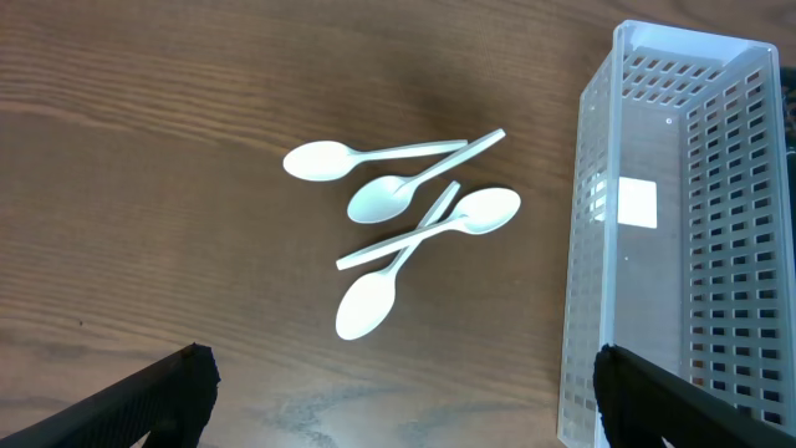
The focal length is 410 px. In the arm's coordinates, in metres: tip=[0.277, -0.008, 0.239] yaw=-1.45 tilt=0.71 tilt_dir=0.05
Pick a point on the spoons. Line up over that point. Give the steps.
Spoons: at (366, 306)
Spot straight below the gripper: (379, 340)
Error right in the image ≈ -0.012 m
Error up in the image ≈ 0.027 m
Image right, in the arm's axes = (cos(yaw), sin(yaw)) = (cos(-1.45), sin(-1.45)) = (0.121, -0.993)
Image up, in the arm's axes = (-sin(yaw), cos(yaw)) = (0.993, 0.121)
Move = error right × image right + error up × image up = -0.012 × (0.121, -0.993) + 0.027 × (0.993, 0.121) = (0.025, 0.015) m
Goal = tip + move = (0.277, -0.008) + (0.025, 0.015) = (0.302, 0.007) m
Distance to move = √(0.025² + 0.015²) = 0.029 m
Already lined up (within 0.02 m)? 0.029 ≥ 0.02, so no
